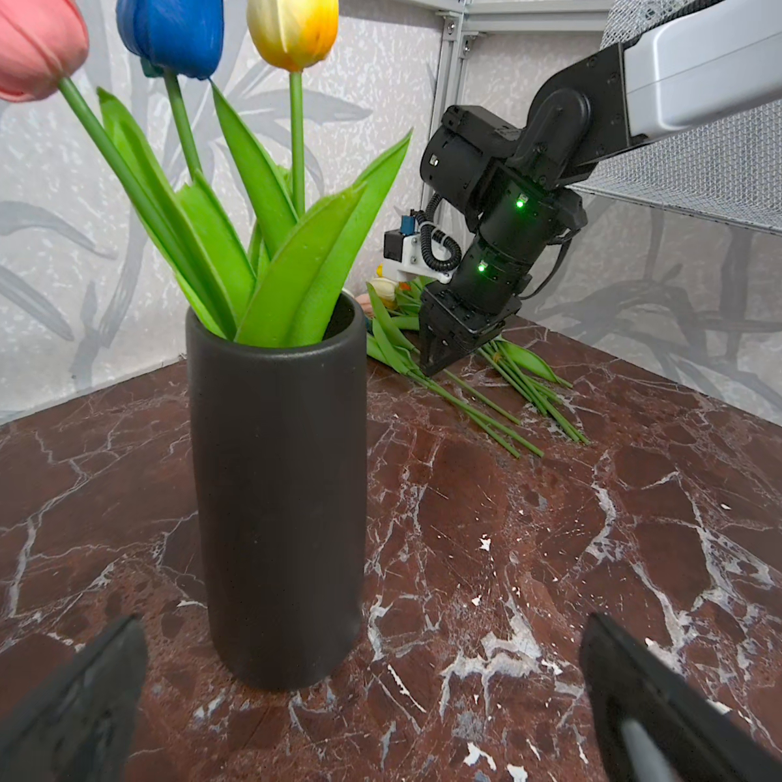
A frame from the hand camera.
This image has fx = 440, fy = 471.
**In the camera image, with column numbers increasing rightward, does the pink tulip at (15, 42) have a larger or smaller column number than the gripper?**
Smaller

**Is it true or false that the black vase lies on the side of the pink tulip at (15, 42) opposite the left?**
True

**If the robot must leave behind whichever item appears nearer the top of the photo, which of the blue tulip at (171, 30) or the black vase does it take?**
The black vase

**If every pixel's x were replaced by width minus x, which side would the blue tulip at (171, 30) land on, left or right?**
Right

